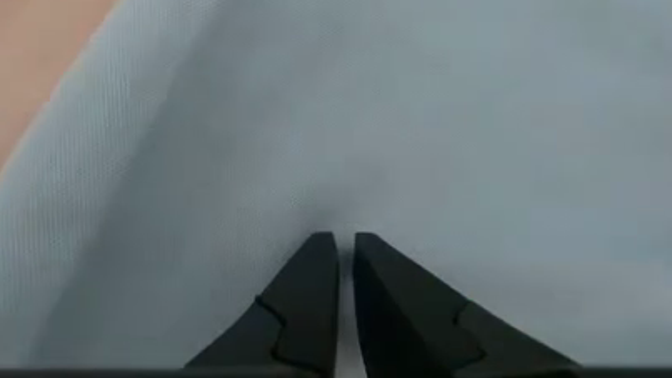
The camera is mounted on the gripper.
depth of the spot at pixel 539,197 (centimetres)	13.6
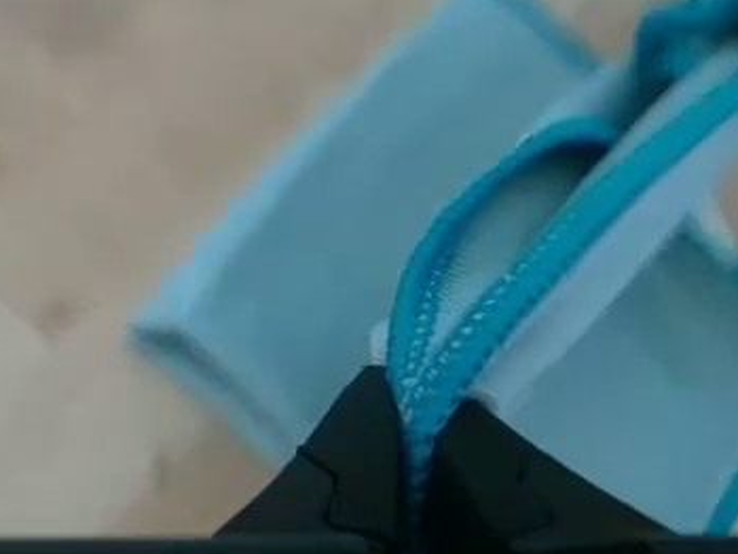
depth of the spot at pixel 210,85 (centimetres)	22.2
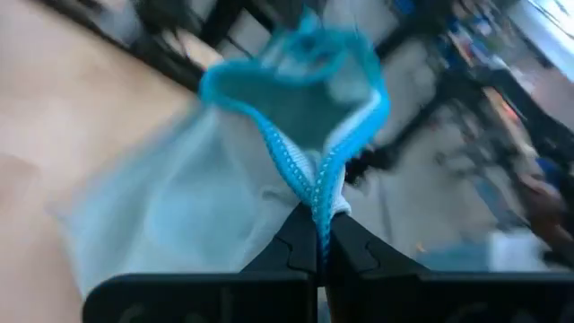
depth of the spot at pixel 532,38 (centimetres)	251.0
